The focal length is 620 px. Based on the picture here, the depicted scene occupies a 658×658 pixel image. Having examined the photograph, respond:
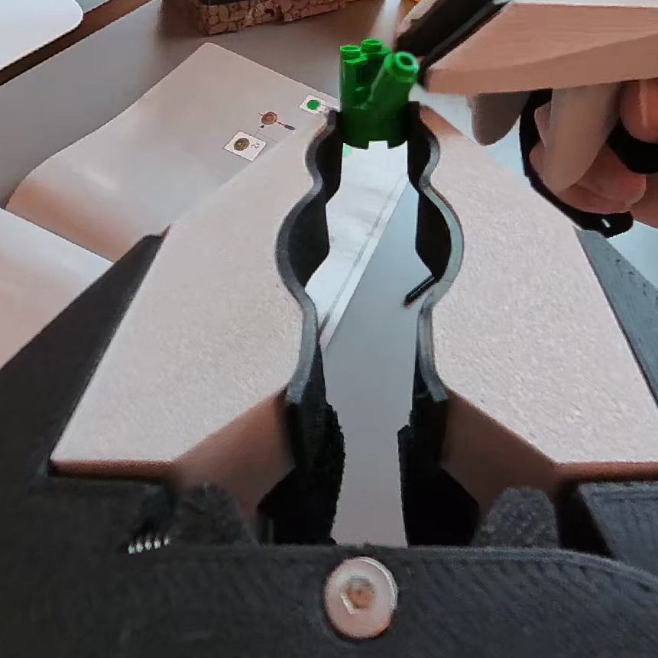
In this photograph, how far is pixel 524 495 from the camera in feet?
0.214

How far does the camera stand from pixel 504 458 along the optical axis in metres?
0.071

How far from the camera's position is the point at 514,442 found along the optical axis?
0.228 ft

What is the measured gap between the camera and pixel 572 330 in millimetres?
79

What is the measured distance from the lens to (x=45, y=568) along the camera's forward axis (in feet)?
0.216

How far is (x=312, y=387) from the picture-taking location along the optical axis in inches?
3.21

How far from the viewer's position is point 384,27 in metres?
0.474

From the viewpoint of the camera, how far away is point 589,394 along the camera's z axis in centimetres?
7.2

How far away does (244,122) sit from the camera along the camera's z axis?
15.06 inches
